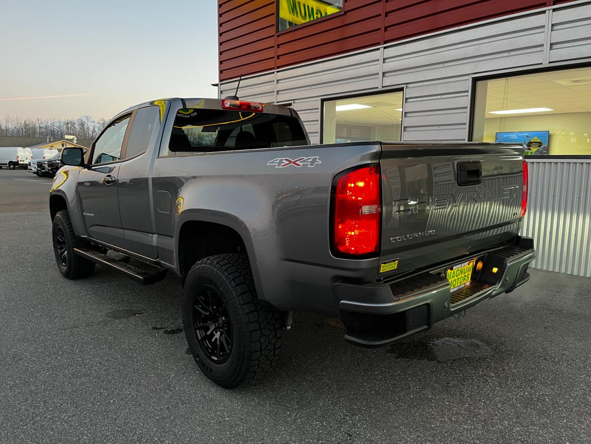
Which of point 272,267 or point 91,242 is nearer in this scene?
point 272,267

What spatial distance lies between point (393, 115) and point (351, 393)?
5468mm

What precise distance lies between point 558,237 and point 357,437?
4.44 meters

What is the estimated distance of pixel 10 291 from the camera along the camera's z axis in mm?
4660

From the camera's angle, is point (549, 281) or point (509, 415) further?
point (549, 281)

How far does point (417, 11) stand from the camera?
6305 millimetres

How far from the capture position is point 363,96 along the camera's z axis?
7.36m

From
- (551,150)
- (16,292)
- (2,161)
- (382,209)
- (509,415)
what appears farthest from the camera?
(2,161)

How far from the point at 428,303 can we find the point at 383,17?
19.2 feet

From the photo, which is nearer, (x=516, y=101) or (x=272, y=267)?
(x=272, y=267)

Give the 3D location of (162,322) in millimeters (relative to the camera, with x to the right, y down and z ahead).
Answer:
(-1185, 897, 3826)

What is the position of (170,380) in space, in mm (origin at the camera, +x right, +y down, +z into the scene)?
(-826, 1043, 2842)

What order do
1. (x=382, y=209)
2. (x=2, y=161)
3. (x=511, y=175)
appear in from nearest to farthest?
(x=382, y=209) → (x=511, y=175) → (x=2, y=161)

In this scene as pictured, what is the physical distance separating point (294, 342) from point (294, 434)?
1.16m

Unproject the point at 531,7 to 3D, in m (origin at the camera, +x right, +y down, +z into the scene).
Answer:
(2.86, -2.60, 5.22)

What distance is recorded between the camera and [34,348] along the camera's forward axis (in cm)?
327

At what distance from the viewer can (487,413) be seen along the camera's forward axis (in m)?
2.48

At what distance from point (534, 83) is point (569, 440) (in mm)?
4813

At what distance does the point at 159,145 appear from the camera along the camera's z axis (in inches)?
138

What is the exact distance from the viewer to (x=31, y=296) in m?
4.51

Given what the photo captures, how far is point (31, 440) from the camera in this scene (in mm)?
2209

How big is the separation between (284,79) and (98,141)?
4.82 m

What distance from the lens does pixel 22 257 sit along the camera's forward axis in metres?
6.21
